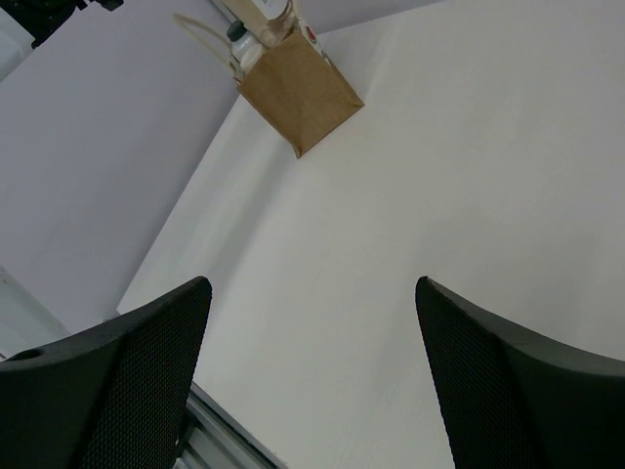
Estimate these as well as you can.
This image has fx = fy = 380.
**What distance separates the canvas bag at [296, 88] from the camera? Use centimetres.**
57.3 cm

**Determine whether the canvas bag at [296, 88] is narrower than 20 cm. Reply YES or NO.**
YES

